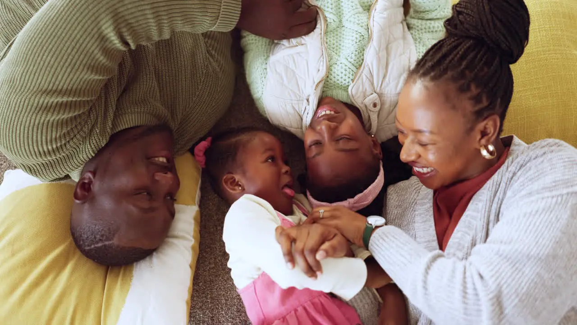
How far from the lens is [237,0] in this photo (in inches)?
42.2

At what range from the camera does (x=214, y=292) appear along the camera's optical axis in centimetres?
126

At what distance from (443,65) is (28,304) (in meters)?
1.13

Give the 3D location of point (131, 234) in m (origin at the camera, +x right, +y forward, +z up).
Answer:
(-0.38, 1.04, -0.17)

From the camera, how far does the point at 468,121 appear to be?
0.87 m

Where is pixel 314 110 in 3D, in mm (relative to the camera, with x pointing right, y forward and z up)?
(74, 1233, 149)

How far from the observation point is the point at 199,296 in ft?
4.11

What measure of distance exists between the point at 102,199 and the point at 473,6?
93 centimetres

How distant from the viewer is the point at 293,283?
90cm

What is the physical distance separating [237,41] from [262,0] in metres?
0.34

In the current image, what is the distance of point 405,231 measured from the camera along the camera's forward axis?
1.13 metres

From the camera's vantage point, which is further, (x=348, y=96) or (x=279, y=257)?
(x=348, y=96)

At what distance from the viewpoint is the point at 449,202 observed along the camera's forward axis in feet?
3.51

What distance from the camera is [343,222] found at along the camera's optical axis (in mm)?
998

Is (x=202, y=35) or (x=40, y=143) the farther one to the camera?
(x=202, y=35)

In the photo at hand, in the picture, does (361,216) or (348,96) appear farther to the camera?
(348,96)

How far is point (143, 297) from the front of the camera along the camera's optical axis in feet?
3.67

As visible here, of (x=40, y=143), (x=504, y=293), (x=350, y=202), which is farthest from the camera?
(x=350, y=202)

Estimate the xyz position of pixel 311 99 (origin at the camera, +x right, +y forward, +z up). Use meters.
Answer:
(0.06, 1.23, 0.18)

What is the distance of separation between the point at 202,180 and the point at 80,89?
52cm

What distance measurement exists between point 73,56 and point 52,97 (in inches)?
4.0

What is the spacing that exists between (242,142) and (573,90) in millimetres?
964

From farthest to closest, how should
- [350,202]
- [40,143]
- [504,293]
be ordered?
1. [350,202]
2. [40,143]
3. [504,293]
